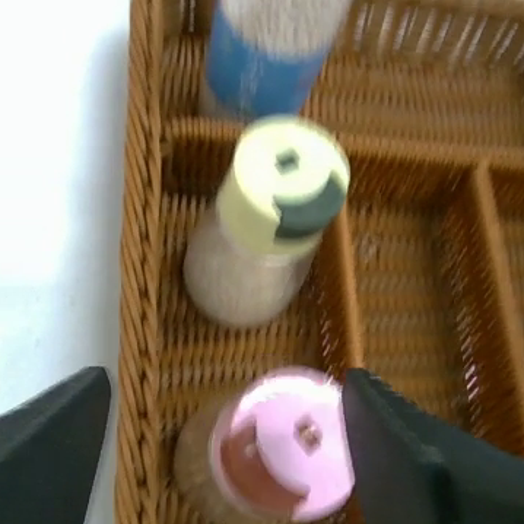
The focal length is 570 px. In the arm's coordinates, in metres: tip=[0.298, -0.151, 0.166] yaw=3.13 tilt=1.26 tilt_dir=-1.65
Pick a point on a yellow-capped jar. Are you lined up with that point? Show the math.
Yellow-capped jar: pixel (282, 193)
Going straight down, the gripper lands at: (174, 447)
Offset right in the picture ≈ 0.028 m
Offset up in the picture ≈ 0.084 m
Picture right, in the arm's axes = (cos(yaw), sin(yaw)) = (cos(3.13), sin(3.13)) = (-1.000, 0.012)
Picture up, in the arm's axes = (-sin(yaw), cos(yaw)) = (-0.012, -1.000)
Move = offset right × picture right + offset up × picture up = 0.028 × (-1.000, 0.012) + 0.084 × (-0.012, -1.000) = (-0.029, -0.084) m
Target = tip + move = (0.298, -0.151) + (-0.029, -0.084) = (0.269, -0.235) m
Length of the move = √((-0.029)² + (-0.084)²) = 0.089 m
Lined up (within 0.02 m)? 0.089 ≥ 0.02, so no
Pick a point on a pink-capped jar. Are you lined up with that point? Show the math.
Pink-capped jar: pixel (282, 448)
Going straight down, the gripper lands at: (174, 447)
Offset right in the picture ≈ 0.026 m
Offset up in the picture ≈ -0.011 m
Picture right, in the arm's axes = (cos(yaw), sin(yaw)) = (cos(3.13), sin(3.13)) = (-1.000, 0.012)
Picture up, in the arm's axes = (-sin(yaw), cos(yaw)) = (-0.012, -1.000)
Move = offset right × picture right + offset up × picture up = 0.026 × (-1.000, 0.012) + (-0.011) × (-0.012, -1.000) = (-0.026, 0.011) m
Target = tip + move = (0.298, -0.151) + (-0.026, 0.011) = (0.272, -0.140) m
Length of the move = √((-0.026)² + 0.011²) = 0.028 m
Lined up (within 0.02 m)? 0.028 ≥ 0.02, so no
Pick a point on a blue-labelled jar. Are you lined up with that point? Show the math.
Blue-labelled jar: pixel (267, 47)
Going straight down, the gripper lands at: (174, 447)
Offset right in the picture ≈ 0.026 m
Offset up in the picture ≈ 0.168 m
Picture right, in the arm's axes = (cos(yaw), sin(yaw)) = (cos(3.13), sin(3.13)) = (-1.000, 0.012)
Picture up, in the arm's axes = (-sin(yaw), cos(yaw)) = (-0.012, -1.000)
Move = offset right × picture right + offset up × picture up = 0.026 × (-1.000, 0.012) + 0.168 × (-0.012, -1.000) = (-0.028, -0.168) m
Target = tip + move = (0.298, -0.151) + (-0.028, -0.168) = (0.270, -0.319) m
Length of the move = √((-0.028)² + (-0.168)²) = 0.170 m
Lined up (within 0.02 m)? 0.170 ≥ 0.02, so no
